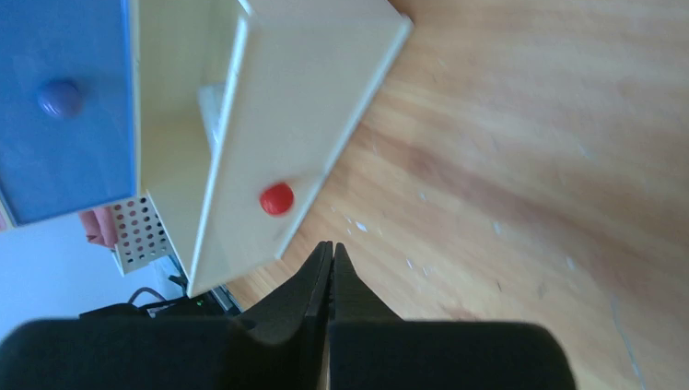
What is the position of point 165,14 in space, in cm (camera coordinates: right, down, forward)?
(-13.0, -13.2, 28.8)

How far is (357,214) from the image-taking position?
0.231 m

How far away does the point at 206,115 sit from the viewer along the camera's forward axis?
278mm

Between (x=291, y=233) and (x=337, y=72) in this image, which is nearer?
(x=337, y=72)

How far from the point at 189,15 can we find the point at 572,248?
11.68 inches

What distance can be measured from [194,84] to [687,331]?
35.6 cm

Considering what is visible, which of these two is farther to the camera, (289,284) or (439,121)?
(439,121)

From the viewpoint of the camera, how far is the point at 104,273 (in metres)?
0.745

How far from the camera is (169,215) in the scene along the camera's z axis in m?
0.308

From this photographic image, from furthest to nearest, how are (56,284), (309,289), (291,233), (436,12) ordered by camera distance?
1. (56,284)
2. (291,233)
3. (436,12)
4. (309,289)

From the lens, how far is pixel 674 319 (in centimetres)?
11.9

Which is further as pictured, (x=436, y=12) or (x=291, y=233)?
(x=291, y=233)

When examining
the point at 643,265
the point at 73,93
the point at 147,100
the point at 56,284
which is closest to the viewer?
the point at 643,265

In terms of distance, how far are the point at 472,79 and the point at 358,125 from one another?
0.072 m

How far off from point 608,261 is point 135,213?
53.6 centimetres

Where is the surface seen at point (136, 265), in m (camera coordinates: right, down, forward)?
(-0.293, 0.100, 0.559)

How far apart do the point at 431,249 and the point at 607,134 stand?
93 mm

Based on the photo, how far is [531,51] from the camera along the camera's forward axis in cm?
13.2

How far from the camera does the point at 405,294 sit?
21.6 centimetres

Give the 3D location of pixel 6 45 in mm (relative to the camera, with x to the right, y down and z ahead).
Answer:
(-152, -67, 179)

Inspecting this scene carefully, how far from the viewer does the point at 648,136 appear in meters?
0.112

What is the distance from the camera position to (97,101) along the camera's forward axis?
22.9cm

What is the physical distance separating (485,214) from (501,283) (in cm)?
3.0
